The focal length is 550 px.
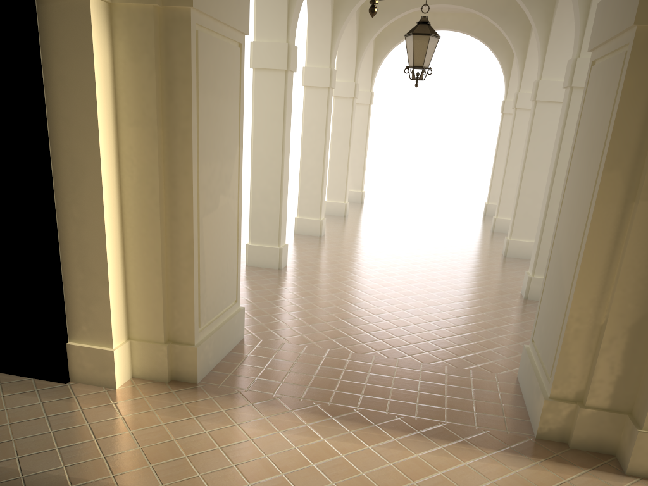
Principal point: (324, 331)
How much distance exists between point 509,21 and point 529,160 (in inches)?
207

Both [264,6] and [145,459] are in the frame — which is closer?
[145,459]

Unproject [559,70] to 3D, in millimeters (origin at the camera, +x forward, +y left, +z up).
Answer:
(12149, -5154, 5719)

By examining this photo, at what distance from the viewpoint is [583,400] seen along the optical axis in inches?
205

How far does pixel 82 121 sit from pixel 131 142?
1.47 ft

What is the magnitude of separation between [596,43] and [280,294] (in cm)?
565

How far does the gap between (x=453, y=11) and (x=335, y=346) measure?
16.2m

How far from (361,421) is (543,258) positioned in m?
6.03

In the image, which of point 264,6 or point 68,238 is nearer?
point 68,238

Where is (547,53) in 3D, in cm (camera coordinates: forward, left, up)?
(1205, -485, 604)

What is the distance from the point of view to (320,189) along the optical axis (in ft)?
46.1

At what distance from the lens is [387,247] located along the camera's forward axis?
44.9ft

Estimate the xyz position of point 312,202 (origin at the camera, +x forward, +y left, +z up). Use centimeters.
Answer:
(1420, 28, 331)

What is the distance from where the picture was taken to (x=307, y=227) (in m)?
14.4

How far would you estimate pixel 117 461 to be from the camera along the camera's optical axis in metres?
4.55

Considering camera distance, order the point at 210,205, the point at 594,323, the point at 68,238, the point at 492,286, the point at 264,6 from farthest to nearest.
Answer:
the point at 492,286
the point at 264,6
the point at 210,205
the point at 68,238
the point at 594,323

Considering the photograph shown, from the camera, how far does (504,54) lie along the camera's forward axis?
18.9 m

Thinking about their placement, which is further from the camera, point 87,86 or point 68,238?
point 68,238

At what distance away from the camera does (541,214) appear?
9.85 m

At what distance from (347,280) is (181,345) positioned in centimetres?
511

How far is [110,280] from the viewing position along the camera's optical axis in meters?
5.40

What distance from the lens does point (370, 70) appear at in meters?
19.9

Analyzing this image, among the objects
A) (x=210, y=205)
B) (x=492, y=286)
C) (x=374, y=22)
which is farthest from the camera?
(x=374, y=22)
